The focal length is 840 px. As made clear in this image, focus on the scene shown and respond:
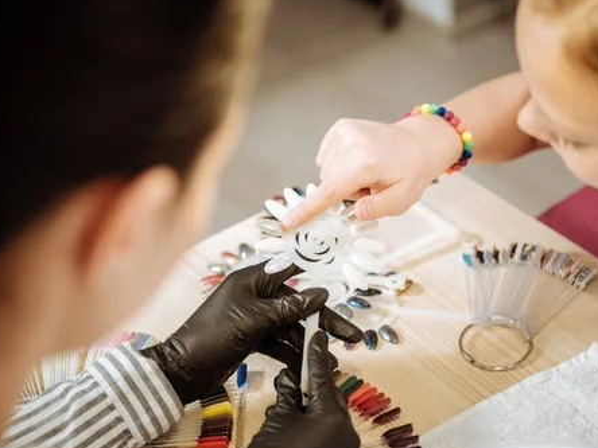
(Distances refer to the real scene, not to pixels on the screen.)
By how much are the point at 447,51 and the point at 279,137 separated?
61cm

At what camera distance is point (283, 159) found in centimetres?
221

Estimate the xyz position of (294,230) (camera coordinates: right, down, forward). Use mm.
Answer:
(-5, 7, 870)

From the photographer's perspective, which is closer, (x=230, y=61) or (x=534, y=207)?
(x=230, y=61)

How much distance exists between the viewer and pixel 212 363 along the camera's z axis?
803 mm

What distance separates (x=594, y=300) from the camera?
88 centimetres

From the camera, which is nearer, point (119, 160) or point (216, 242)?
point (119, 160)

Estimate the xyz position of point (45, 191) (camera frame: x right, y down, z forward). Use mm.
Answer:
(-113, -14, 382)

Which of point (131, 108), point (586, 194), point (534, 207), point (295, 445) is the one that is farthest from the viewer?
point (534, 207)

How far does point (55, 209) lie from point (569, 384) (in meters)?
0.56

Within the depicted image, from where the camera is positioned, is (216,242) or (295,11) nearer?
(216,242)

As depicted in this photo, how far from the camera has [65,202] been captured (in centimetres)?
40

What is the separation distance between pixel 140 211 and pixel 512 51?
218 centimetres

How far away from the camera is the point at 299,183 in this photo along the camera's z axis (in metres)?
2.10

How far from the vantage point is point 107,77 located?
0.37 m

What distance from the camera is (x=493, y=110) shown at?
103 cm

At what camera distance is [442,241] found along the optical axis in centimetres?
97

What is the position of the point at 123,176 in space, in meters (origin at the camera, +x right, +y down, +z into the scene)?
(-0.08, -0.02, 0.41)

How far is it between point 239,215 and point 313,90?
1.88 feet

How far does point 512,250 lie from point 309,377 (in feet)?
1.02

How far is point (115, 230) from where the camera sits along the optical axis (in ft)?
1.40

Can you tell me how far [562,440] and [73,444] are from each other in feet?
1.42

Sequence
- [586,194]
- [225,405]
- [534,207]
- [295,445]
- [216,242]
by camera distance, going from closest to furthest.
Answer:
1. [295,445]
2. [225,405]
3. [216,242]
4. [586,194]
5. [534,207]
